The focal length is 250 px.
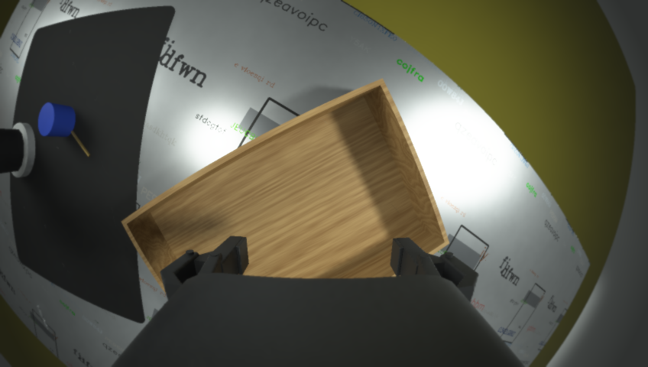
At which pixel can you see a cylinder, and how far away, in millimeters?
[56, 120], 182 millimeters

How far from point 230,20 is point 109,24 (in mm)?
194

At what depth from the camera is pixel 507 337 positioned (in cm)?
38.2

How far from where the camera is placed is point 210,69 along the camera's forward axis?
0.812 feet

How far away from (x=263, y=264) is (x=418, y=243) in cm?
18.4

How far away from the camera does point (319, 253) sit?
288 mm

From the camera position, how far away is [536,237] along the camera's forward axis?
35.4 cm

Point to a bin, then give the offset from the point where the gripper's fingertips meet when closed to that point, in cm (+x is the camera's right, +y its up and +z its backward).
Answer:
(303, 196), offset (-2.0, 2.9, -12.2)

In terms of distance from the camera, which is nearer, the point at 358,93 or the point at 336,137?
the point at 358,93

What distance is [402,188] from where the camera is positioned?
0.963ft

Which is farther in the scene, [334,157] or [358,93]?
[334,157]

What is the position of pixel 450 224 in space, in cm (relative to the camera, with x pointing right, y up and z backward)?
(17.4, -5.6, -31.4)

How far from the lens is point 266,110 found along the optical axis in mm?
263

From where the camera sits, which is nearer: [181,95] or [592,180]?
[181,95]

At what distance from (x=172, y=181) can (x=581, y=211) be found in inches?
111.35

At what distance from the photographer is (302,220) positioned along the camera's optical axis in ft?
0.920

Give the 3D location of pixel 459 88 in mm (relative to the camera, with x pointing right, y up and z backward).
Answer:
(185, 130, -294)

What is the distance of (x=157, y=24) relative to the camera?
0.226 meters

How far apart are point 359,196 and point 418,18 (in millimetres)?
1230
